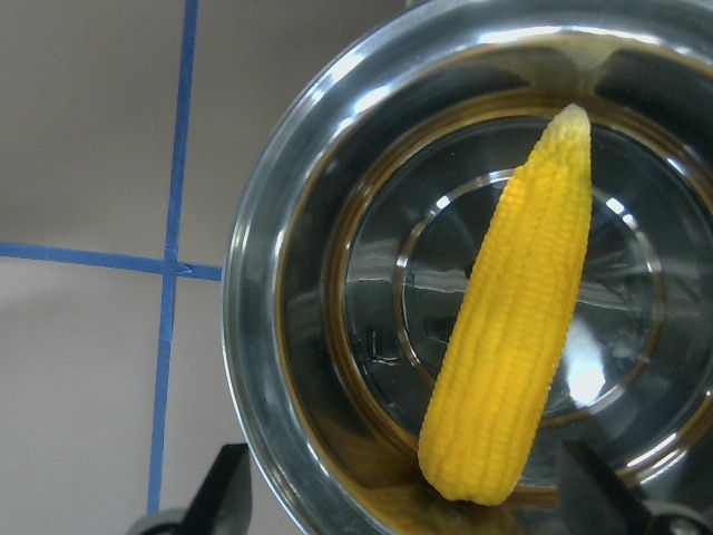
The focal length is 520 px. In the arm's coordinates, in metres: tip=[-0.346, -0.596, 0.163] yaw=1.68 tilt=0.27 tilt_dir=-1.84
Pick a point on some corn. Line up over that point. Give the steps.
Corn: pixel (506, 342)
Going straight down, the gripper lands at: (427, 398)
Gap right in the image ≈ 0.033 m
Gap up in the image ≈ 0.027 m
Image right, in the arm's axes = (cos(yaw), sin(yaw)) = (cos(1.68), sin(1.68)) = (-0.109, 0.994)
Image up, in the arm's axes = (-sin(yaw), cos(yaw)) = (-0.994, -0.109)
Move = gap right × image right + gap up × image up = 0.033 × (-0.109, 0.994) + 0.027 × (-0.994, -0.109) = (-0.030, 0.030) m
New position = tip + move = (-0.346, -0.596) + (-0.030, 0.030) = (-0.376, -0.566) m
Length of the move = √((-0.030)² + 0.030²) = 0.042 m
Lined up already (within 0.02 m)? 0.042 ≥ 0.02, so no
